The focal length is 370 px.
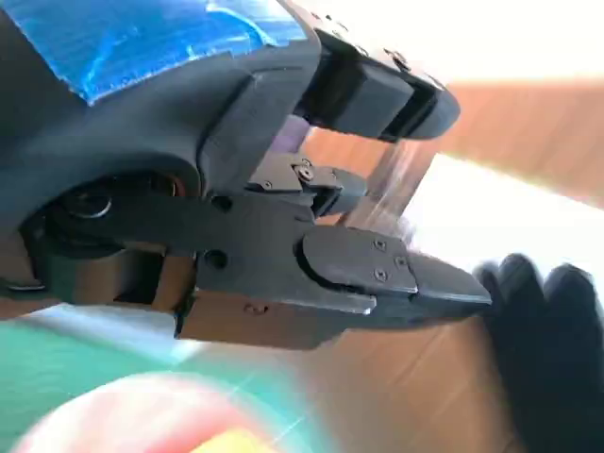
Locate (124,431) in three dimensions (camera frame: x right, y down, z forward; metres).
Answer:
(-0.126, 0.145, 0.262)

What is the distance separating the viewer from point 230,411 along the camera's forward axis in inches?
12.68

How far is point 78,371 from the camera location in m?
0.373

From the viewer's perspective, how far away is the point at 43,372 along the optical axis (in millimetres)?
348

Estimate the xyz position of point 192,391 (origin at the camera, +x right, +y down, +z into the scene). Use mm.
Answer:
(-92, 138, 313)

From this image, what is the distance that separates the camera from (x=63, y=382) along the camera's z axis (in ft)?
1.149

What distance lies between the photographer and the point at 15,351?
0.350 meters

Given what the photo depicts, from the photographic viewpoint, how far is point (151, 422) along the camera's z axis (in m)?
0.282

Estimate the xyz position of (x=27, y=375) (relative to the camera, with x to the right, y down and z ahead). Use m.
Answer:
(-0.250, 0.134, 0.335)

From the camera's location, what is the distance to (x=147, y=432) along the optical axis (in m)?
0.279

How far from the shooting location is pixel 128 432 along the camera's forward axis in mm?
266

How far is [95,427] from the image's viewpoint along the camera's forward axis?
0.781ft
